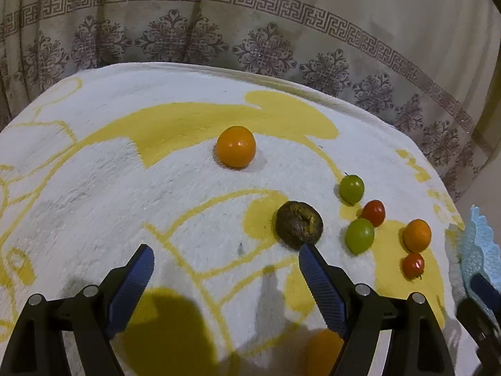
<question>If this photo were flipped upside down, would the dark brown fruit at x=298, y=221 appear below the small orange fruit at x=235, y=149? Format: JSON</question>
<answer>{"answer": "no"}</answer>
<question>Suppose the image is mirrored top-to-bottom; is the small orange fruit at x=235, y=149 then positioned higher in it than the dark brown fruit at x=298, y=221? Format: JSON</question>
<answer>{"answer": "no"}</answer>
